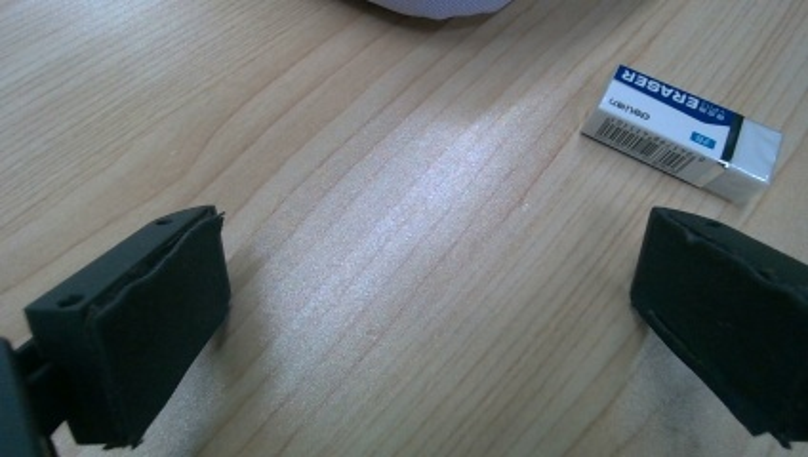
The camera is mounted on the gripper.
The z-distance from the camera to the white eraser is 10.1 cm.
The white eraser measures 2.0 cm across.
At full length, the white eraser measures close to 4.3 cm.
